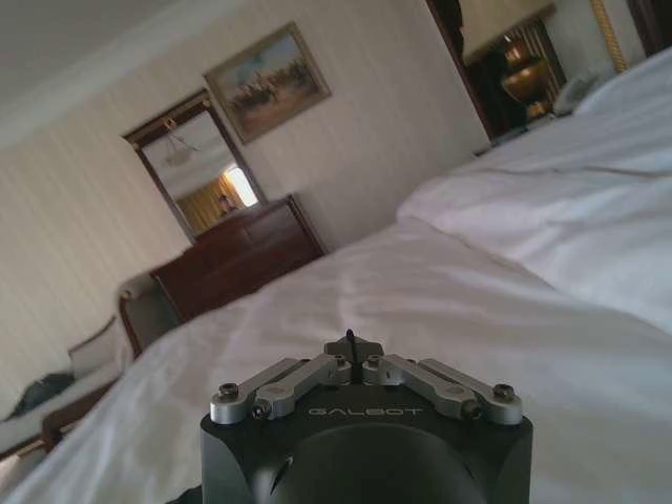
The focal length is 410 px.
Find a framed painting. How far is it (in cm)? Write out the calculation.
Position in the image: (271, 81)
Opposite edges: (223, 109), (312, 57)
Size in the image = sqrt((312 - 223)^2 + (109 - 57)^2) = 103 px
Actual size: about 80.1 cm
Distance from the camera = focal length * actual size / size in the image = 410 * 80.1 / 103 = 318.8 cm
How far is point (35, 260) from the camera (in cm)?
340.2
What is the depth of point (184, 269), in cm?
296.2
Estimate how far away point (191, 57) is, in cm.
316.1
